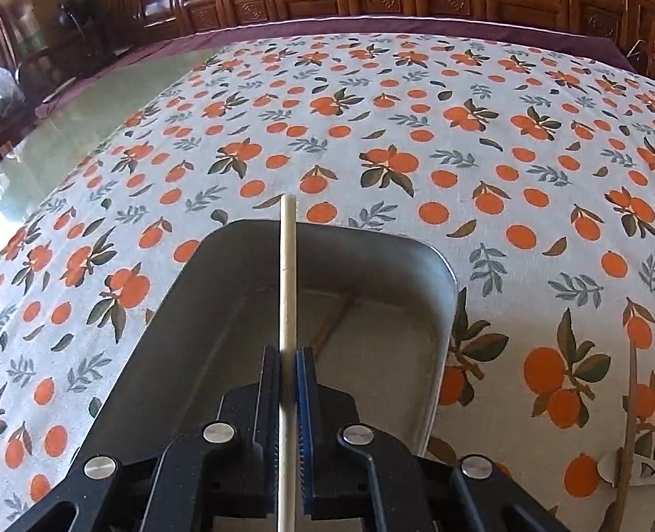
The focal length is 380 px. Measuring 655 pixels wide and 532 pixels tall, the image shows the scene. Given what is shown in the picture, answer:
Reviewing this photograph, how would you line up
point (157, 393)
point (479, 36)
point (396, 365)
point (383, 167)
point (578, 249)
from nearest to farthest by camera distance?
point (157, 393) < point (396, 365) < point (578, 249) < point (383, 167) < point (479, 36)

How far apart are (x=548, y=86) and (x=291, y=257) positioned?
16.32 inches

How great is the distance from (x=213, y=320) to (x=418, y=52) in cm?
45.0

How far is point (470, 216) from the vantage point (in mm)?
244

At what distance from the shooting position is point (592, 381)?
15.9 cm

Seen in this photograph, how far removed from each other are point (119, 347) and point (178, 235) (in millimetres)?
100

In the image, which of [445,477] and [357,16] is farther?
[357,16]

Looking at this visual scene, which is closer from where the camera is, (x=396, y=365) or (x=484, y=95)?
(x=396, y=365)

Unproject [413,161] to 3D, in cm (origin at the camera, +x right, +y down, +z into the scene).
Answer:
(7.0, -8.3, 29.1)

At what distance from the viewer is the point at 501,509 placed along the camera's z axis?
2.25 inches

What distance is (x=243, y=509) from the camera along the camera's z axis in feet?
0.214

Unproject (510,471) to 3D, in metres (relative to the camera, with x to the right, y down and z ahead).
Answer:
(0.086, 0.093, 0.141)

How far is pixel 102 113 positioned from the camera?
1.705 feet

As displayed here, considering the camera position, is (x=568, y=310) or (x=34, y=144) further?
(x=34, y=144)

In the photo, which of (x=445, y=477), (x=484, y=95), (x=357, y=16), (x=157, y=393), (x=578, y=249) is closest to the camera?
(x=445, y=477)

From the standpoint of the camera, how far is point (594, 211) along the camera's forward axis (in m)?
0.231

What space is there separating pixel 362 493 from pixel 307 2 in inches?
54.72

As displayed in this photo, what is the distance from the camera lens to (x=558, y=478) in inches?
5.22

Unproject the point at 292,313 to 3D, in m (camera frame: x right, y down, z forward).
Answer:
(-0.012, 0.016, 0.131)

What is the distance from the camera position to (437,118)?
33.0cm

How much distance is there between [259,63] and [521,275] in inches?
18.78

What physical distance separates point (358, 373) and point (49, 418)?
198 mm

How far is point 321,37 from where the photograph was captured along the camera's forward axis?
551mm
